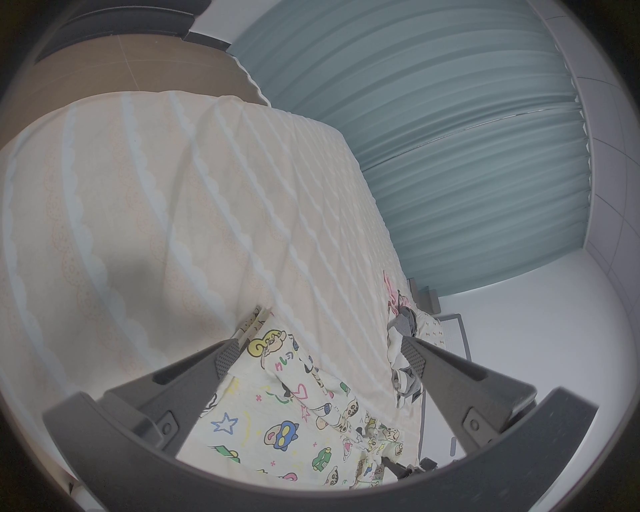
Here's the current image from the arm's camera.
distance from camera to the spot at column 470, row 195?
110.4 centimetres
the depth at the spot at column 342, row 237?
47.3 centimetres
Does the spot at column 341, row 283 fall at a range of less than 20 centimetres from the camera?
no
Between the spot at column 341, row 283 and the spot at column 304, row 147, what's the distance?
39.2 centimetres
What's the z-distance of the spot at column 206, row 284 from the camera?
15.4 centimetres
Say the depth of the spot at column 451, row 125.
86.1 centimetres
